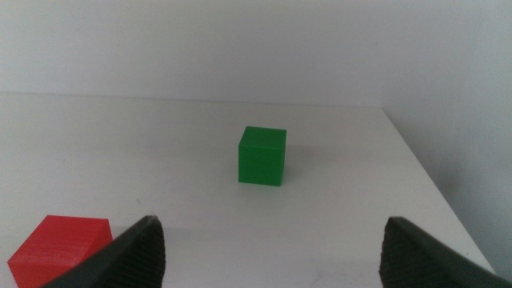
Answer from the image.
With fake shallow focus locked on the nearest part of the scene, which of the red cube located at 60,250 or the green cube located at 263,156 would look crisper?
The red cube.
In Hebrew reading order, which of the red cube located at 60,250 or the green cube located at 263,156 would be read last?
The red cube.
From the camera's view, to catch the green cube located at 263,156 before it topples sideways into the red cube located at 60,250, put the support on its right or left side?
Left.
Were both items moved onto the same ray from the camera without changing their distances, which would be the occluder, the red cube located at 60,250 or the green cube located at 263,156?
The red cube.
